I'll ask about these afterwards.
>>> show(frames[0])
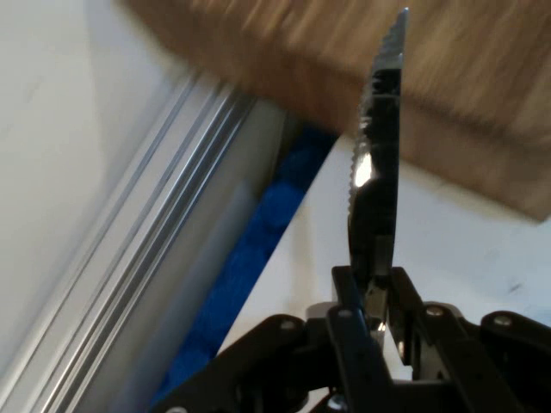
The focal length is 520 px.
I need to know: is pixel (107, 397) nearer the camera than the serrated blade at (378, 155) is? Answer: Nope
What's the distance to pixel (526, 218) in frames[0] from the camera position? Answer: 41.2 centimetres
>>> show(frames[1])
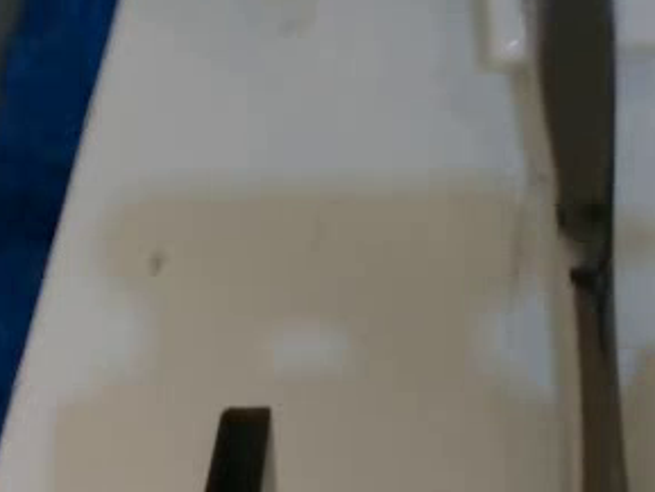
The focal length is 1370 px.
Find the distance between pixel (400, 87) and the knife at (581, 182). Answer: 4.9 centimetres
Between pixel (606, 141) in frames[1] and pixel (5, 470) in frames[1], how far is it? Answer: 16.5 centimetres
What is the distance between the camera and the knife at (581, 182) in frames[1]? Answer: 28.6 centimetres
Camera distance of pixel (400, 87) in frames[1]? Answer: 30.9 centimetres
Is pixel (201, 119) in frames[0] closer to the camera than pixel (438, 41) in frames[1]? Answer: Nope
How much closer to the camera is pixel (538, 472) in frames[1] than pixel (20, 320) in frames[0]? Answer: 21.5 centimetres
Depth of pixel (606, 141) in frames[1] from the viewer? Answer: 28.1 centimetres
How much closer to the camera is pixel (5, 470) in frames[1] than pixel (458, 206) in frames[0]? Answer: 9.2 centimetres
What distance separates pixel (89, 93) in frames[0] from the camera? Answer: 49.4 centimetres
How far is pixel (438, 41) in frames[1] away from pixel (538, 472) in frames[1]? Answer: 9.8 centimetres
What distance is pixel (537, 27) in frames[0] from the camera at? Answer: 31.7 centimetres
